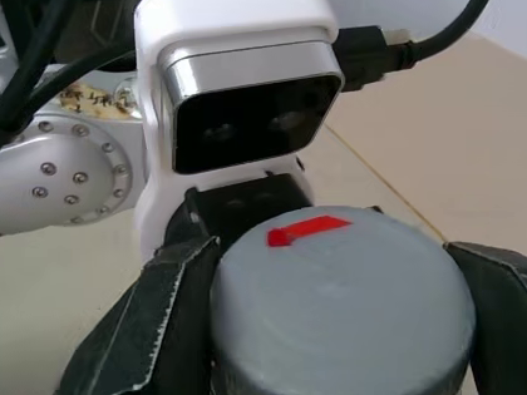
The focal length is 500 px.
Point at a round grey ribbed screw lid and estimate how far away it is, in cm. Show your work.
Pixel: (339, 316)
Edge pixels: (212, 325), (473, 325)
Apparent size = 473 - 212 = 261 px
Real size ≈ 4.3 cm
Distance from the camera = focal length × real size / apparent size = 500 × 4.3 / 261 = 8.2 cm
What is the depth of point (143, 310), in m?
0.07
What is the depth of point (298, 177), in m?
0.16
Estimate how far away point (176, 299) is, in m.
0.07
